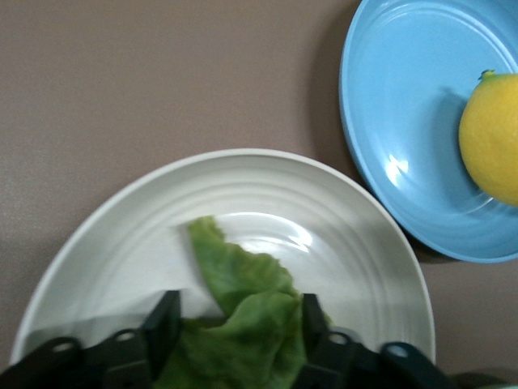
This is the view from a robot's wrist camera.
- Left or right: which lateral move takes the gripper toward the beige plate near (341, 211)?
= right
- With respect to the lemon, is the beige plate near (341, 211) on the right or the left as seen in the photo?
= left
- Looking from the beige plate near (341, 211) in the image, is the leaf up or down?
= down
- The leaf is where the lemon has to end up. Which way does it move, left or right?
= left
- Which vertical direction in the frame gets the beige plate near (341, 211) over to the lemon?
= up
